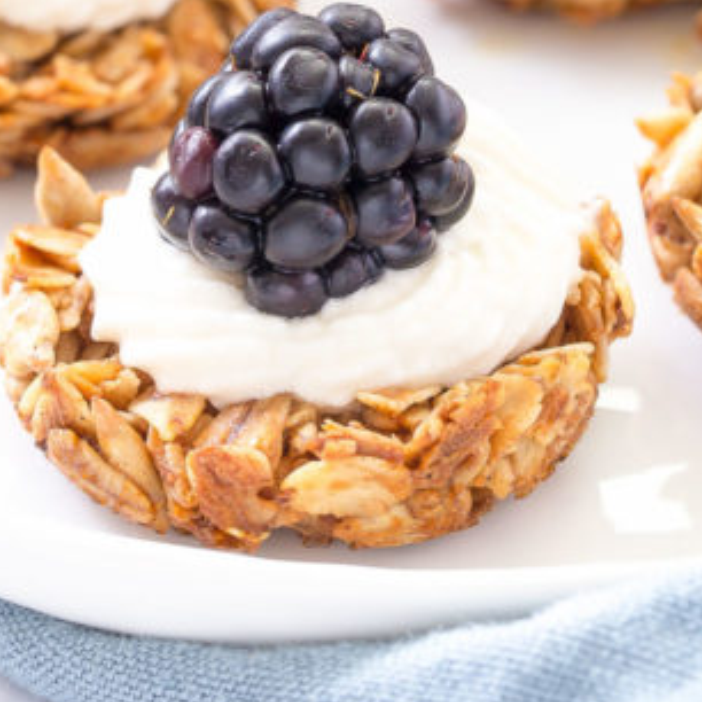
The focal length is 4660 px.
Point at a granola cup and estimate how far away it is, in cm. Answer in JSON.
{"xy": [287, 434], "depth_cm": 34.0}
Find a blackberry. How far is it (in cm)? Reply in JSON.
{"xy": [315, 159], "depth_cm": 33.6}
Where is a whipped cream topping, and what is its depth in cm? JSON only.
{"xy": [347, 333], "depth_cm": 34.1}
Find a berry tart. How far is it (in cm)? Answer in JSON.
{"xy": [313, 303], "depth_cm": 34.1}
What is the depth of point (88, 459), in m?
0.342
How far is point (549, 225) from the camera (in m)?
0.351
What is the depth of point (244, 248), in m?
0.340
